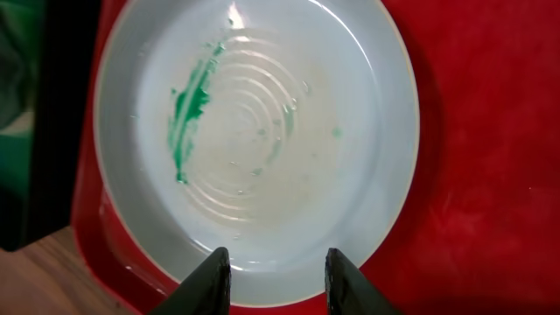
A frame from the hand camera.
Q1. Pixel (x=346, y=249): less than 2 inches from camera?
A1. no

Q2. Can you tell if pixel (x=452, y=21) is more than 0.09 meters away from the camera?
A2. yes

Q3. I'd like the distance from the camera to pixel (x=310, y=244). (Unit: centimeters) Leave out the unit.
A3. 15.0

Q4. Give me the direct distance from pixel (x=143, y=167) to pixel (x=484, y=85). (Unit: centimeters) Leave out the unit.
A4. 19.5

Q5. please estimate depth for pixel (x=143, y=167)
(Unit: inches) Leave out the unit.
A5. 7.5

